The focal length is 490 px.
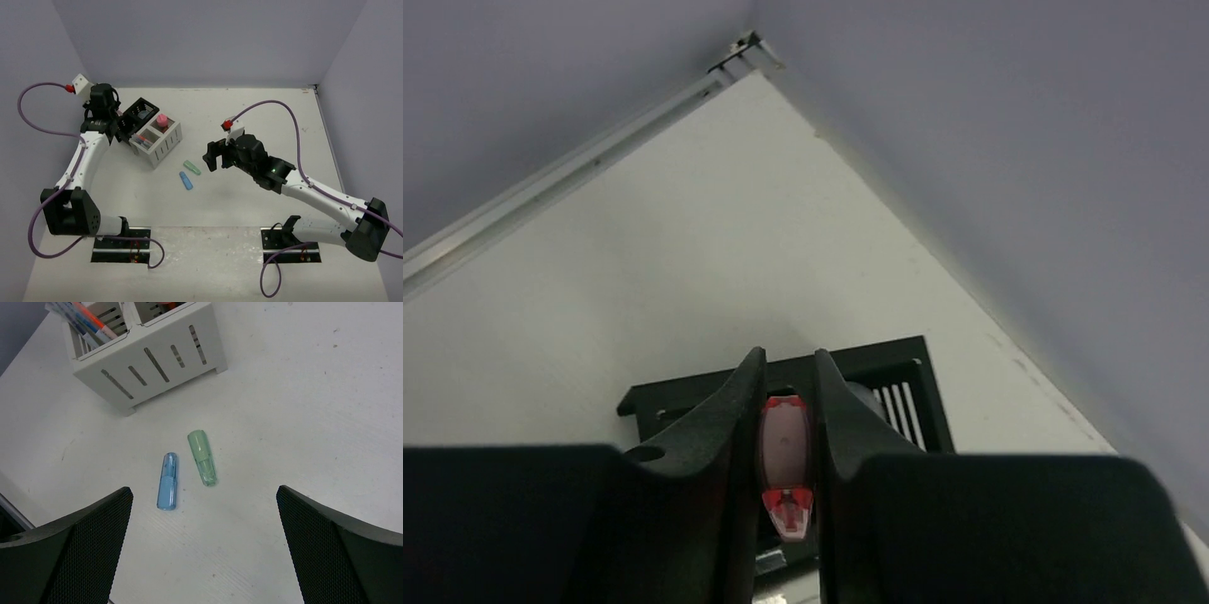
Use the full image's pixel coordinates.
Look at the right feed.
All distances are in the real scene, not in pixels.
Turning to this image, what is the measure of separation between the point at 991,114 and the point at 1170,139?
0.444 ft

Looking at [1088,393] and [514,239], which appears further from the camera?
[1088,393]

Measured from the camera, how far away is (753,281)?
16.98 inches

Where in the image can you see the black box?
(901, 378)

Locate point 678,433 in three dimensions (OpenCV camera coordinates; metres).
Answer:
(-0.025, 0.023, 0.089)

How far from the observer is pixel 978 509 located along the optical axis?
0.032 meters

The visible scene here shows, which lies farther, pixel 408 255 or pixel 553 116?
pixel 553 116

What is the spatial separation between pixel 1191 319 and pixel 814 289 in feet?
1.122

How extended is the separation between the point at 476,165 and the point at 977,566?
0.426m

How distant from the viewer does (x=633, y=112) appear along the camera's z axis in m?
0.448

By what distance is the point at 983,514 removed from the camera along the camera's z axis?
32 millimetres

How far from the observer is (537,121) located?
0.367 m

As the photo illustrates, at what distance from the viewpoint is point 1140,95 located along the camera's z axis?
1.140 feet

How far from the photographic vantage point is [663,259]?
403 mm

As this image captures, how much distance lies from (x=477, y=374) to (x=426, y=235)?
112 millimetres

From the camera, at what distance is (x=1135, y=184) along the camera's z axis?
1.282ft

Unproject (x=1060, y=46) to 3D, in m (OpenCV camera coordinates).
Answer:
(0.182, -0.191, 0.358)

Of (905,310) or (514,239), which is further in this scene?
(905,310)
